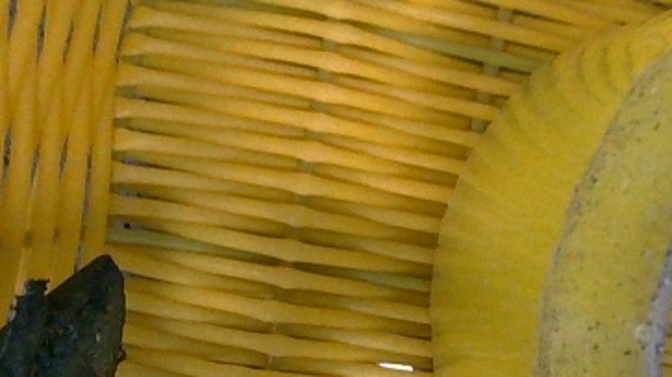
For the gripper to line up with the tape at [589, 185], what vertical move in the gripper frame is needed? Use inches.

0.7 inches up

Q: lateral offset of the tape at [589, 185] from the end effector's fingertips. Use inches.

0.7 inches to the right

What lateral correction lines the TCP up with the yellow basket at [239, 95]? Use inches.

1.2 inches to the left

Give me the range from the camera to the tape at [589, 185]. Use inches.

about 3.5 inches

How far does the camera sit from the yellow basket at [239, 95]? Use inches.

about 5.2 inches

